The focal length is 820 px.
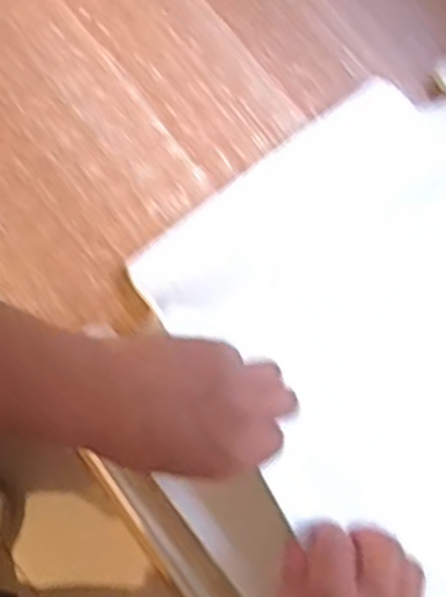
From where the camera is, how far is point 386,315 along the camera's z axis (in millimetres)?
553

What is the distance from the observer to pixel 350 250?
54.8cm

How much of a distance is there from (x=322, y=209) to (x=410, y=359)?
4.39 inches

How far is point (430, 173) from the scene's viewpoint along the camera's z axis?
1.794ft

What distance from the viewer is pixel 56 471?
1232 mm

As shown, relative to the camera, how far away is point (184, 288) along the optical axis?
52.1cm

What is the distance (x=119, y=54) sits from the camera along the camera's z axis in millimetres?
569

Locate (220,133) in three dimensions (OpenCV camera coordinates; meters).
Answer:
(-0.002, -0.114, 0.565)

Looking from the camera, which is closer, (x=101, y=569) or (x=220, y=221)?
(x=220, y=221)

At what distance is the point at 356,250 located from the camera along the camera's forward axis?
0.548 m

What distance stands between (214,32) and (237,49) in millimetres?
21

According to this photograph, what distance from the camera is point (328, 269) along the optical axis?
0.548 m

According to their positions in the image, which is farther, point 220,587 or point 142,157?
point 142,157

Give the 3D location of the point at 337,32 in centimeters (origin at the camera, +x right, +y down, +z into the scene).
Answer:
(8.3, -19.4, 59.6)

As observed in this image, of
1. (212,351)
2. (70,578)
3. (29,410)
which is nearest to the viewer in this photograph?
(29,410)

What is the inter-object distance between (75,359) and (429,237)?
0.271 m

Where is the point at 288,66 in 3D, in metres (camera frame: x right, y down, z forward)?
(0.047, -0.167, 0.587)

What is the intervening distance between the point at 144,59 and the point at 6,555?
895 mm

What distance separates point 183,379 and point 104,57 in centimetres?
26.6

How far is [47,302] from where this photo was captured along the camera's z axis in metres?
0.524

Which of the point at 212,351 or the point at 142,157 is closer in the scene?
the point at 212,351

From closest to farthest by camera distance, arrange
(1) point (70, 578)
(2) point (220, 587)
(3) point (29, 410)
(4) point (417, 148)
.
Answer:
(3) point (29, 410) → (2) point (220, 587) → (4) point (417, 148) → (1) point (70, 578)

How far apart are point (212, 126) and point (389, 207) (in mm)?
131
